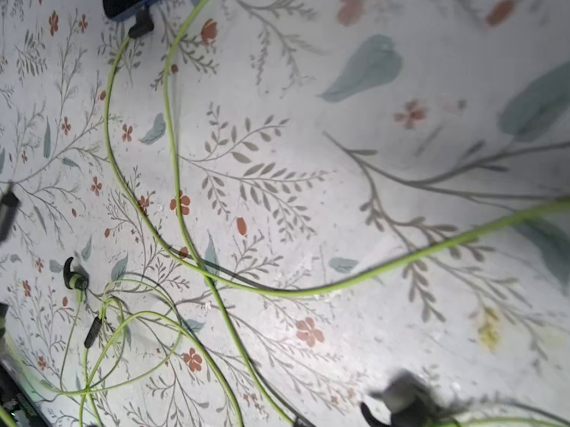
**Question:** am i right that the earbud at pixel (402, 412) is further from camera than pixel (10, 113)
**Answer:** Nope.

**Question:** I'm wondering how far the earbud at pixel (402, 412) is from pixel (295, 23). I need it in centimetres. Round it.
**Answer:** ~16 cm.

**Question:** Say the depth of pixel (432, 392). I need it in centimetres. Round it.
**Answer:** ~16 cm.

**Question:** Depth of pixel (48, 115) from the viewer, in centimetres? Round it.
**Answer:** ~29 cm.

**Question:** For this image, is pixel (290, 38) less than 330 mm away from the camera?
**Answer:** Yep.

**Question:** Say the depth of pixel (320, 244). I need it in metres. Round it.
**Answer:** ~0.18 m.

